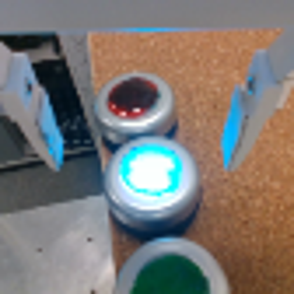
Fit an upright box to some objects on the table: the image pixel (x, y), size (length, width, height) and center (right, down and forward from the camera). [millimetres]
blue lit push button: [152, 183], [65, 63, 44], [5, 31, 266] mm

